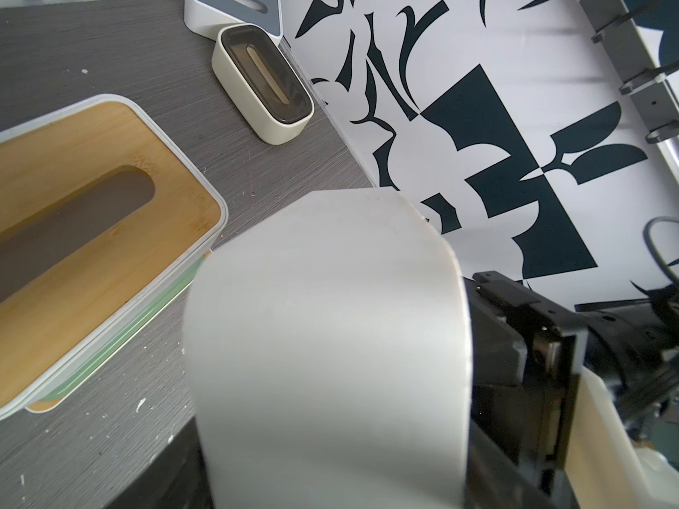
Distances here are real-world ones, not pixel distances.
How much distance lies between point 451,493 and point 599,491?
0.090 metres

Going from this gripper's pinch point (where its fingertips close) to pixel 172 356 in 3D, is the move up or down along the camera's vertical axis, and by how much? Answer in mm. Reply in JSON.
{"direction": "down", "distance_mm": 87}

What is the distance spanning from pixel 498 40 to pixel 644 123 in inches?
9.59

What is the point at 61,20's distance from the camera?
15.90 inches

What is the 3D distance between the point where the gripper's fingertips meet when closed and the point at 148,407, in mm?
390

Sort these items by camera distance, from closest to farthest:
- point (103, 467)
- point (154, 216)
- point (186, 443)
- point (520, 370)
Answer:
point (186, 443)
point (520, 370)
point (154, 216)
point (103, 467)

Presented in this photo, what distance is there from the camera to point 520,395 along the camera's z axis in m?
0.135

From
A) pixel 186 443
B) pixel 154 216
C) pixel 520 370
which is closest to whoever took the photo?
pixel 186 443

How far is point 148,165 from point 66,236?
0.069m

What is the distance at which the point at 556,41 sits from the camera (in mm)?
450

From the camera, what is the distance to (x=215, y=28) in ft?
1.708

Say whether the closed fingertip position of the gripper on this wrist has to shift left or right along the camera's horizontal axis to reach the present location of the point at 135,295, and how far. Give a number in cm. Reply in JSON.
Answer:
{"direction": "left", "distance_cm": 12.9}

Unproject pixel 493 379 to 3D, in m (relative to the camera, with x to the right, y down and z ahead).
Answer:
(0.067, 0.051, 0.131)

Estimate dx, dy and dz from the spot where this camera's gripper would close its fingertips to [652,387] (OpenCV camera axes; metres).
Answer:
(0.145, 0.008, 0.041)

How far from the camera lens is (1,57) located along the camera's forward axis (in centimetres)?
35.3

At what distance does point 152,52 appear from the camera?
472 millimetres

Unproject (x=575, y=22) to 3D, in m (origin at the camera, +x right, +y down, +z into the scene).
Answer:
(0.345, -0.321, 0.429)

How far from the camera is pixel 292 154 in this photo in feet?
1.947

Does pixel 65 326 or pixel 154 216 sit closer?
pixel 65 326

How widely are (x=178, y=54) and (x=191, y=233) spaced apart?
48.0 centimetres

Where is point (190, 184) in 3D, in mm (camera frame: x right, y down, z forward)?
(-118, -52, 216)

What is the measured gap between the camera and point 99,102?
192mm

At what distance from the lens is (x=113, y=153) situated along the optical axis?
0.192 m

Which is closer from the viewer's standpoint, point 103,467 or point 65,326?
point 65,326

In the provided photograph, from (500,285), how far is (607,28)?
476mm

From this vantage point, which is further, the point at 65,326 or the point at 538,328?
the point at 65,326

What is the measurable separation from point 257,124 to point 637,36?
57.2 cm
